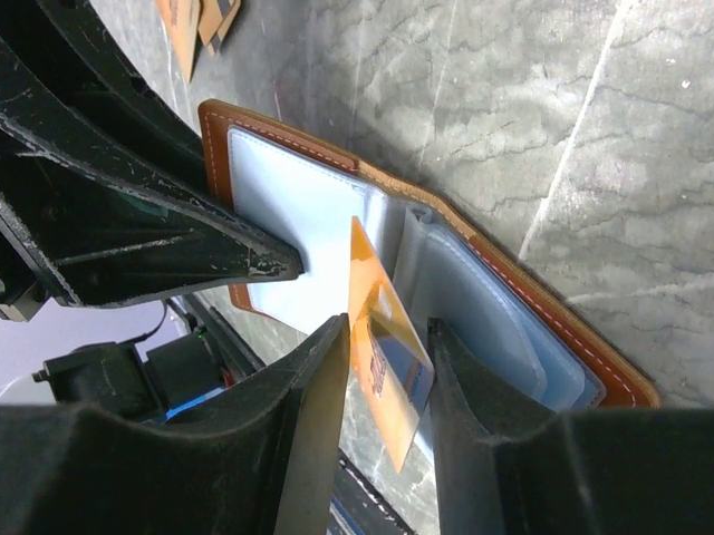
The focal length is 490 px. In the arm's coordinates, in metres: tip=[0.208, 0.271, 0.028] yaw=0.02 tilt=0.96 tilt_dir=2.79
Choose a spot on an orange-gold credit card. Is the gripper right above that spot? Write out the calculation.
Orange-gold credit card: at (392, 365)
Spot straight below the gripper: (387, 325)
Offset right in the picture: about 0.012 m
Offset up in the picture: about -0.003 m
Picture right, in the arm's axes = (cos(yaw), sin(yaw)) = (cos(0.02), sin(0.02)) = (1.000, 0.020)
Picture up, in the arm's axes = (-sin(yaw), cos(yaw)) = (-0.020, 1.000)
Move = offset right * picture right + offset up * picture up = 0.012 * (1.000, 0.020) + (-0.003) * (-0.020, 1.000) = (0.012, -0.003) m
Target = tip + move = (0.208, 0.271) + (0.012, -0.003) = (0.220, 0.268) m
Length of the move = sqrt(0.012^2 + (-0.003)^2) = 0.012 m
Lined up (within 0.02 m)? 0.012 < 0.02, so yes
